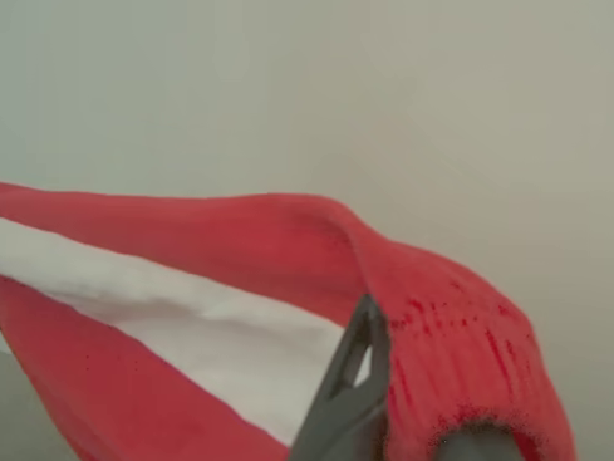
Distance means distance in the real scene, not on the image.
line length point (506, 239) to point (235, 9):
9 inches.
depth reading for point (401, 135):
16 inches.
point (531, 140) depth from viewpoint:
14 inches.
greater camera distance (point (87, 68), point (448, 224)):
Point (87, 68).
